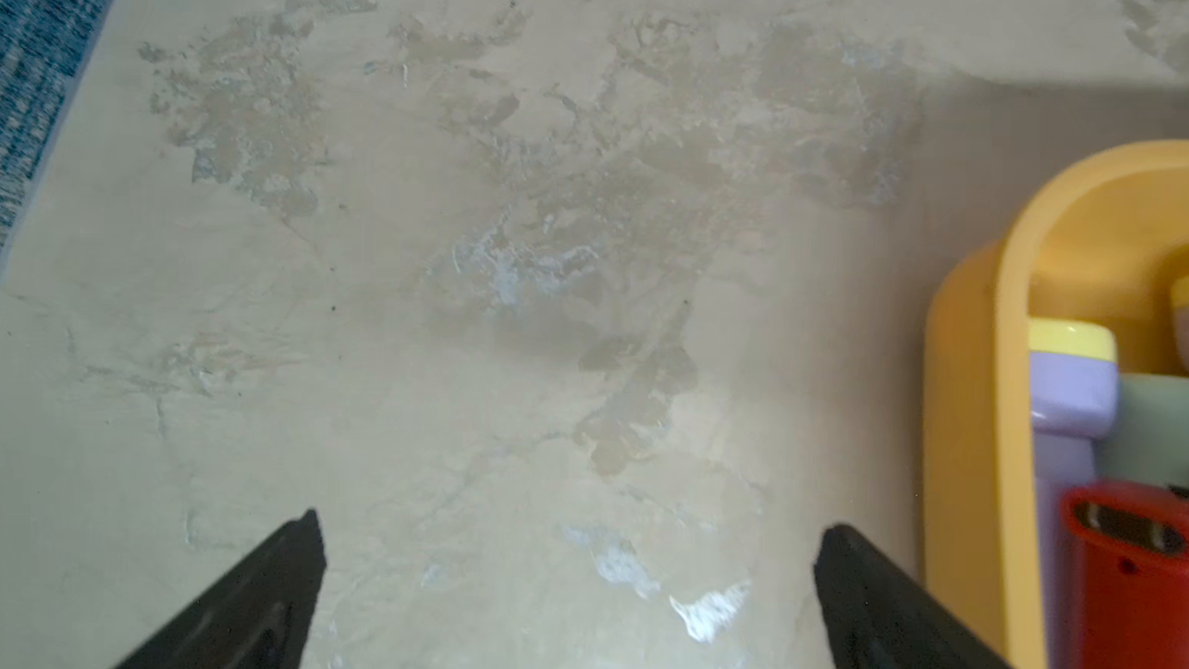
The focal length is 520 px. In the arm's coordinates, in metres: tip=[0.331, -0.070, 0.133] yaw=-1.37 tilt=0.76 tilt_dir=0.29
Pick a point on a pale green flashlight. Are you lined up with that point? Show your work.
Pale green flashlight: at (1177, 430)
Spot straight below the gripper: (602, 486)
Gap right in the image ≈ 0.174 m
Gap up in the image ≈ 0.020 m
Image right, in the arm's axes = (cos(yaw), sin(yaw)) = (cos(-1.37), sin(-1.37)) = (0.199, -0.980)
Image up, in the arm's axes = (-sin(yaw), cos(yaw)) = (0.980, 0.199)
Move = gap right * image right + gap up * image up = 0.174 * (0.199, -0.980) + 0.020 * (0.980, 0.199) = (0.054, -0.167) m
Goal = tip + move = (0.331, -0.070) + (0.054, -0.167) = (0.385, -0.237) m
Distance to move = sqrt(0.054^2 + (-0.167)^2) = 0.176 m
Lined up (within 0.02 m)? 0.176 >= 0.02, so no
